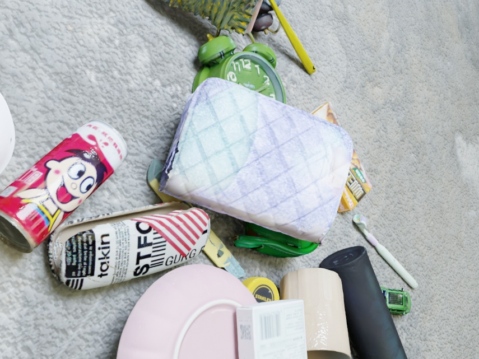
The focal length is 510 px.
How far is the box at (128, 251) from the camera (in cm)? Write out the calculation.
Edges: (48, 261), (210, 229)
True span across the view: about 16.6 cm
Apparent span = sqrt((210 - 48)^2 + (261 - 229)^2) = 165 px
Depth = focal length * true span / apparent span = 510 * 16.6 / 165 = 51.3 cm
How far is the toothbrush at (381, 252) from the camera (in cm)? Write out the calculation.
Edges: (354, 215), (414, 289)
True span across the view: about 15.5 cm
Apparent span = sqrt((414 - 354)^2 + (289 - 215)^2) = 95 px
Depth = focal length * true span / apparent span = 510 * 15.5 / 95 = 83.2 cm
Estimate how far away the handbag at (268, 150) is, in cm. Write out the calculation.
Edges: (175, 132), (344, 188)
True span across the view: about 19.7 cm
Apparent span = sqrt((344 - 175)^2 + (188 - 132)^2) = 178 px
Depth = focal length * true span / apparent span = 510 * 19.7 / 178 = 56.4 cm
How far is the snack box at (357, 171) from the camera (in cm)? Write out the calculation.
Edges: (326, 102), (354, 207)
True span across the view: about 16.5 cm
Apparent span = sqrt((354 - 326)^2 + (207 - 102)^2) = 109 px
Depth = focal length * true span / apparent span = 510 * 16.5 / 109 = 77.2 cm
